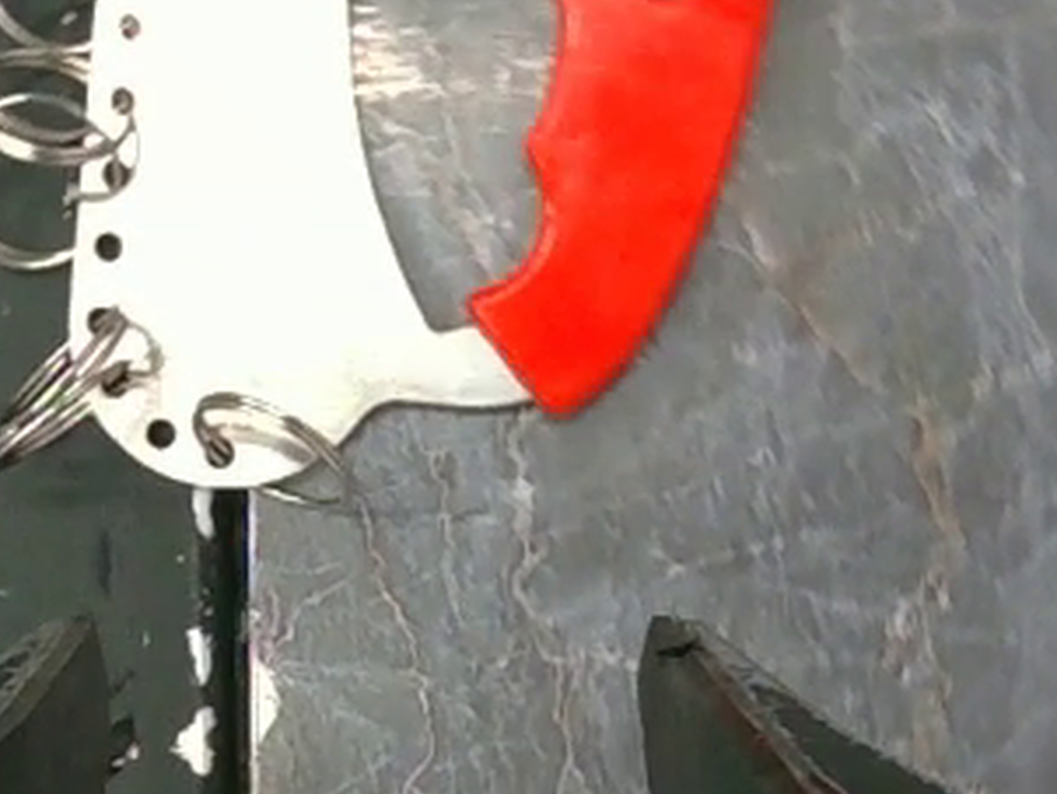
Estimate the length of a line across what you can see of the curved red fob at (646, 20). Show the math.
Physical size: about 2.7 cm
Edge pixels: (558, 1), (760, 45)
Size in pixels = sqrt((760 - 558)^2 + (45 - 1)^2) = 207 px
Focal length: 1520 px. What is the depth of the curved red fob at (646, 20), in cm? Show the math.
Depth = focal length * physical size / size in pixels = 1520 * 2.7 / 207 = 19.8 cm
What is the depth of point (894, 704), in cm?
20.2
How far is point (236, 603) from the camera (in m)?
0.211
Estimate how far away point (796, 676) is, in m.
0.203
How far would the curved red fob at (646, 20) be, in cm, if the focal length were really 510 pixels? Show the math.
Depth = focal length * physical size / size in pixels = 510 * 2.7 / 207 = 6.7 cm
